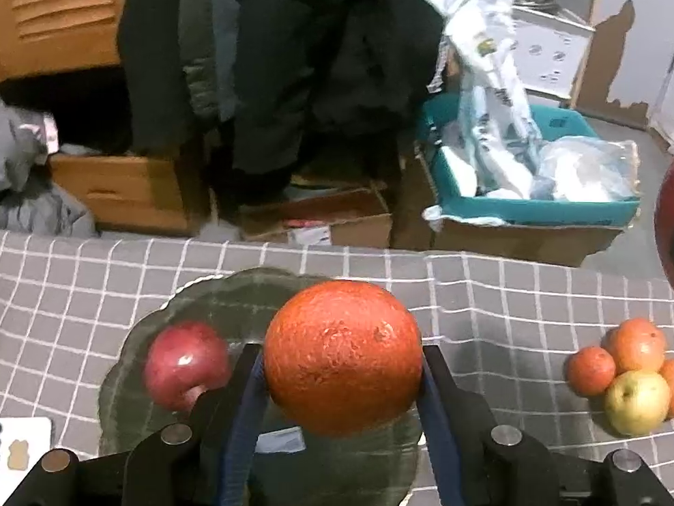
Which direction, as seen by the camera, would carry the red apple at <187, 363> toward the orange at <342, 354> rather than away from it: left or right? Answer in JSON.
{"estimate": "right"}
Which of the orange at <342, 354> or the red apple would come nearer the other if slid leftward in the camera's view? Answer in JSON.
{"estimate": "the orange"}
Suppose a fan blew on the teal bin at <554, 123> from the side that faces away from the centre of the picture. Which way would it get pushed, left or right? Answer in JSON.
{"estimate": "left"}
